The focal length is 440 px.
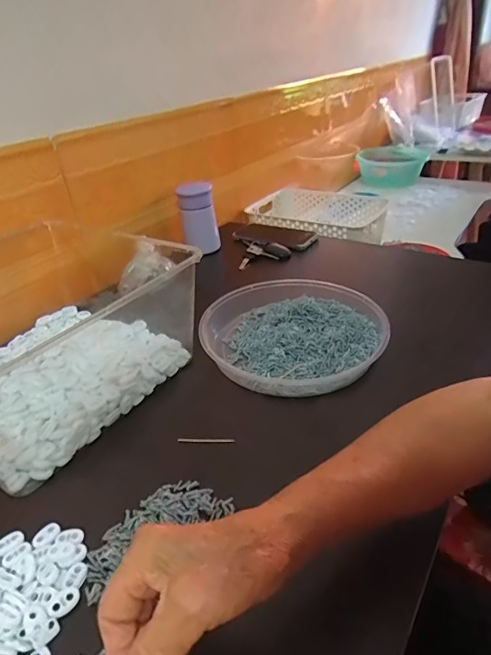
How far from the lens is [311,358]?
533mm

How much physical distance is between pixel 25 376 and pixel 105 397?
12.1 cm

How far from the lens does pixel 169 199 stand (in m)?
0.841

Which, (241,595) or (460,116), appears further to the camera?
(460,116)

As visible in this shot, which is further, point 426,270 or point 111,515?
point 426,270

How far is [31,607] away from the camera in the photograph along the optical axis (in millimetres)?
312

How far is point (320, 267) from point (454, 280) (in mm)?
229

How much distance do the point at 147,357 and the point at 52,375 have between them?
4.17 inches

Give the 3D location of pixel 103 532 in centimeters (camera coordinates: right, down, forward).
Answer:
(-12.0, 17.4, 36.9)

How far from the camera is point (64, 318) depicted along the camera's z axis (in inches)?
25.64

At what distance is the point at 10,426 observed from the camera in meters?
0.438

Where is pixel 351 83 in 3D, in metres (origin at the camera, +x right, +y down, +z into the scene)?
(0.381, -0.879, 1.574)

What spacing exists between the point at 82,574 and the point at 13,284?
441 millimetres

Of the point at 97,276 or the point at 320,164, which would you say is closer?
the point at 97,276

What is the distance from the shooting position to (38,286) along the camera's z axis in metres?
0.663

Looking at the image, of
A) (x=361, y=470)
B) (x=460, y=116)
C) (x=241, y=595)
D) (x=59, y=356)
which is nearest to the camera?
(x=241, y=595)

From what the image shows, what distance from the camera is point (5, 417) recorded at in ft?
1.501

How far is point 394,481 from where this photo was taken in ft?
0.934

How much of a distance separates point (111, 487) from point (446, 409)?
0.303 meters

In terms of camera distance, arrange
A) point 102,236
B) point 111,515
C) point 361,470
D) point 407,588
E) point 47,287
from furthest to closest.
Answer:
point 102,236
point 47,287
point 111,515
point 407,588
point 361,470

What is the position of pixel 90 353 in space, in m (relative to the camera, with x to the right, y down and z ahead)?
(-0.184, 0.031, 0.515)

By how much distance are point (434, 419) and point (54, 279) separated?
58.8 centimetres

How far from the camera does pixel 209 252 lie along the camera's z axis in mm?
887
